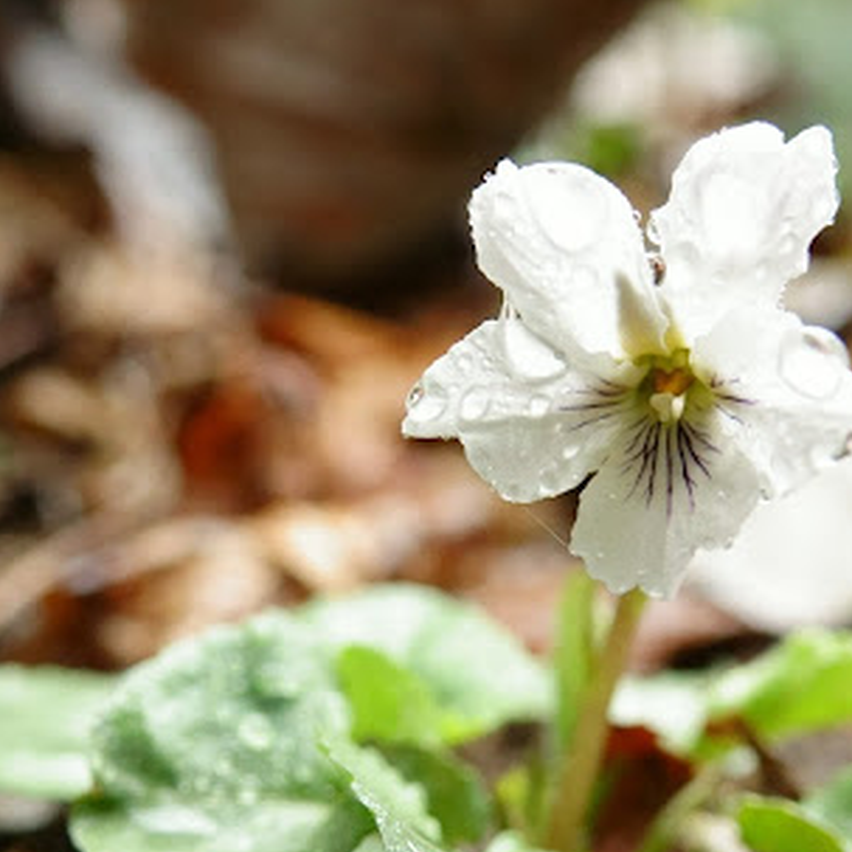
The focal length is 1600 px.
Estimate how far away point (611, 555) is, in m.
0.066
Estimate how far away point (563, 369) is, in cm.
6.7
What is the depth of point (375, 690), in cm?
7.5
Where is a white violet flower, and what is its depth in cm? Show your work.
Pixel: (653, 350)
Opposite edges: (546, 496), (811, 130)
Apparent span = √((811 - 546)² + (496 - 130)²) = 452 px
Actual span ≈ 1.9 cm
Depth = focal length × actual span / apparent span = 1600 × 1.9 / 452 = 6.7 cm
